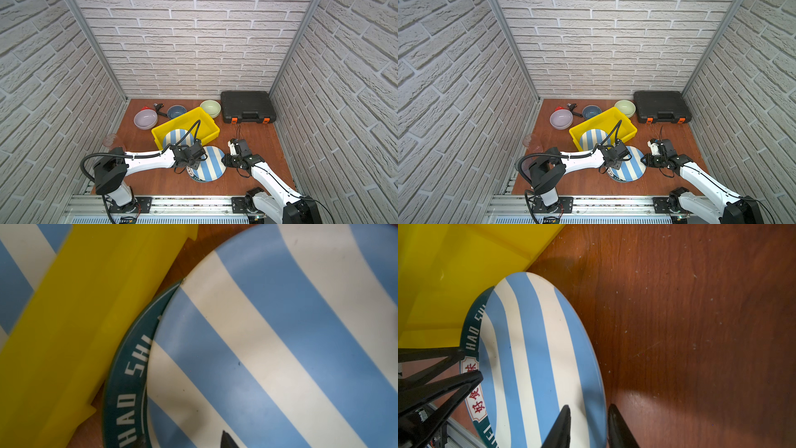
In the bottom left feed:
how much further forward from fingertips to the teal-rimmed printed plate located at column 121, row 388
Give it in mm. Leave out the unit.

26

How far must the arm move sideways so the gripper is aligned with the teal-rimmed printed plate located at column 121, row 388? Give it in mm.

left by 44

